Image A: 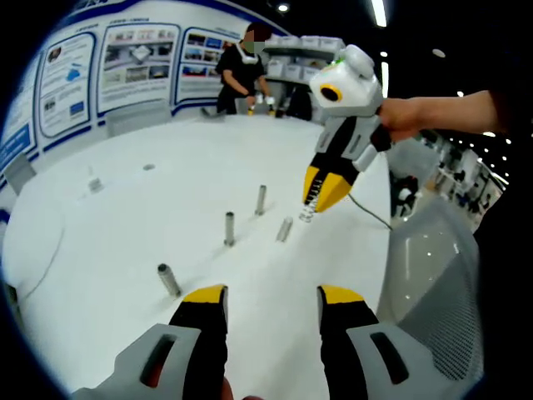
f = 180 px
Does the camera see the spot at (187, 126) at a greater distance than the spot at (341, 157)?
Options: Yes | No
Yes
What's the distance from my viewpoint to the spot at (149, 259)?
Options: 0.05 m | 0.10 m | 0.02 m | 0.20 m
0.20 m
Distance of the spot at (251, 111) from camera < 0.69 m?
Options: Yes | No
No
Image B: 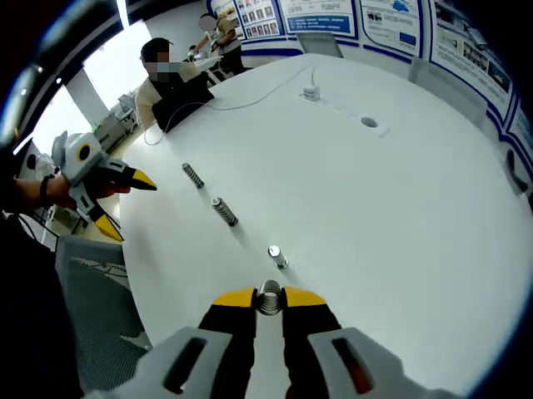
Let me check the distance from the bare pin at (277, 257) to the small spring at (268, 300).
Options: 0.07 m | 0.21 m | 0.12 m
0.07 m
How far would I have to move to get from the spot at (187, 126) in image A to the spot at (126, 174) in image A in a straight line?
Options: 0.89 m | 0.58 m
0.58 m
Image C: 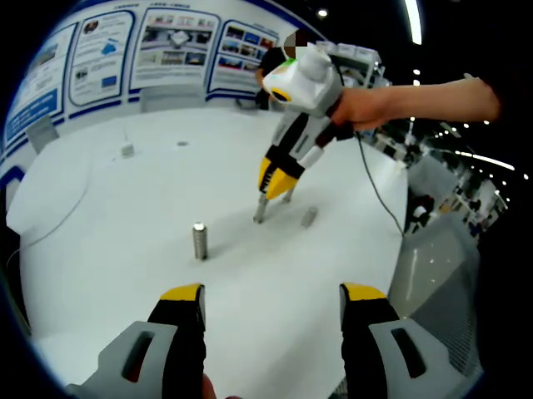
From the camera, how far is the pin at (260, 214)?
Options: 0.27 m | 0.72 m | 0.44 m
0.27 m
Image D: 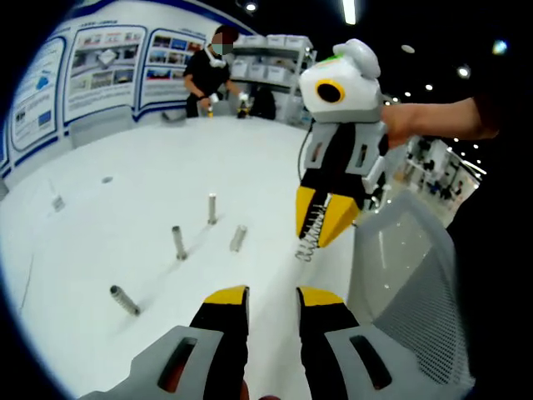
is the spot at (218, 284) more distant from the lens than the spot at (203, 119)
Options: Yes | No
No
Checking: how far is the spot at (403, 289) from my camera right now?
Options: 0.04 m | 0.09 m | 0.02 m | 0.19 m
0.19 m
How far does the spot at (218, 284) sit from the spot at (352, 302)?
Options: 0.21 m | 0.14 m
0.21 m
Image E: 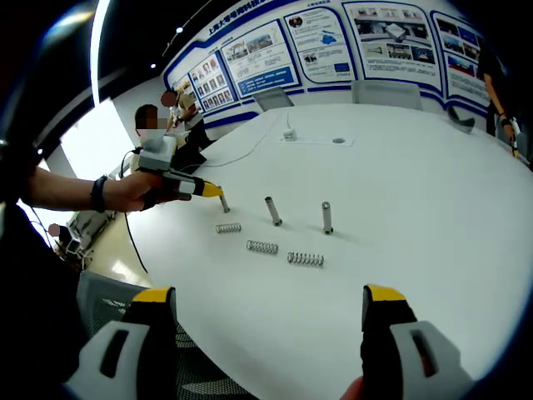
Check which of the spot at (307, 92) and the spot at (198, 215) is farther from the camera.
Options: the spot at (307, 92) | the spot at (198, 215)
the spot at (307, 92)
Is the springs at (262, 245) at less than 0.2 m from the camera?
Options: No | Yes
No
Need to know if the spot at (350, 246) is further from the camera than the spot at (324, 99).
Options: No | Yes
No
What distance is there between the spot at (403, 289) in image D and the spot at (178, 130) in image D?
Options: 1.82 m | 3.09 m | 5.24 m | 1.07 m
1.07 m
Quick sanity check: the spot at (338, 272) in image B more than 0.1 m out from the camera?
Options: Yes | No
Yes
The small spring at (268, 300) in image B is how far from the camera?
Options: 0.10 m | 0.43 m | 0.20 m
0.10 m
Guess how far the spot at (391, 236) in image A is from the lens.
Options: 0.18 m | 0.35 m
0.35 m
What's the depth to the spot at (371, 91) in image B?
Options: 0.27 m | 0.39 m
0.39 m
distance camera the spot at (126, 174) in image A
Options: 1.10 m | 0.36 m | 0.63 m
0.36 m
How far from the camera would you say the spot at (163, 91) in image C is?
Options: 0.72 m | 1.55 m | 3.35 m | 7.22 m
0.72 m
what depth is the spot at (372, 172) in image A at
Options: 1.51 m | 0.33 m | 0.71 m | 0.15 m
0.71 m
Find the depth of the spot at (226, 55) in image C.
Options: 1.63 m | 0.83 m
1.63 m
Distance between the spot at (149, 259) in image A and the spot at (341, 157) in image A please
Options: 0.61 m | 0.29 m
0.29 m
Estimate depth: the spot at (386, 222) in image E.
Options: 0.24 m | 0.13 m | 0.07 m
0.24 m
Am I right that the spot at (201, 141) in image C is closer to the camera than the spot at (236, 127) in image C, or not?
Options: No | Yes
Yes
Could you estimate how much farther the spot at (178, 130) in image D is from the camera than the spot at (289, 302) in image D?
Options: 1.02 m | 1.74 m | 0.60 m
0.60 m
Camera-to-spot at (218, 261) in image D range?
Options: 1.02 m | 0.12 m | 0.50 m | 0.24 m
0.24 m
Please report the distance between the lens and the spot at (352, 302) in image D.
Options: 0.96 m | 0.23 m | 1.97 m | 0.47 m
0.23 m
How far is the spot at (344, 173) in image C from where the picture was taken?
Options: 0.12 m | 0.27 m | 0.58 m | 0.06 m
0.58 m
